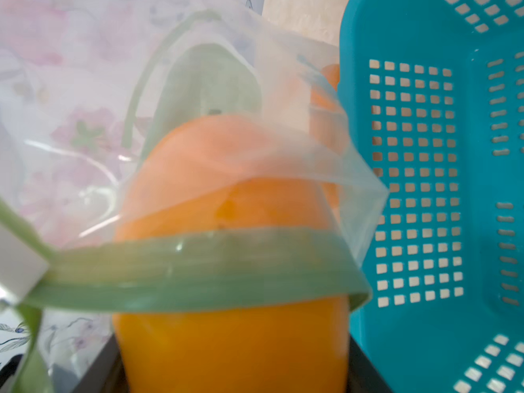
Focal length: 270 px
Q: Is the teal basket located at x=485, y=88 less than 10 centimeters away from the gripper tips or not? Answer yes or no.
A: no
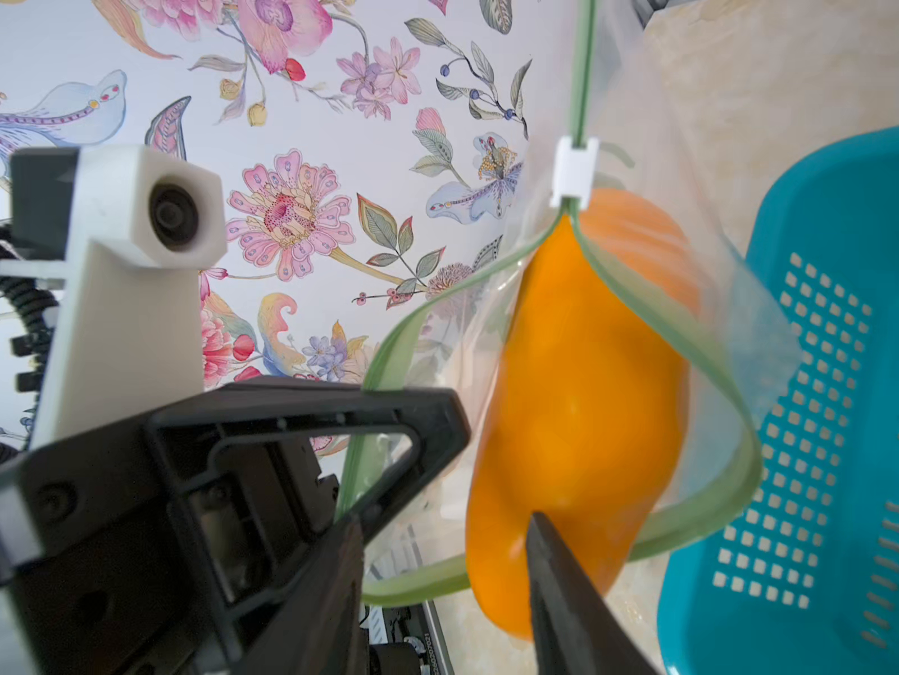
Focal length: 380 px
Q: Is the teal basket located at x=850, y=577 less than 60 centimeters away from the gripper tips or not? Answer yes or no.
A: yes
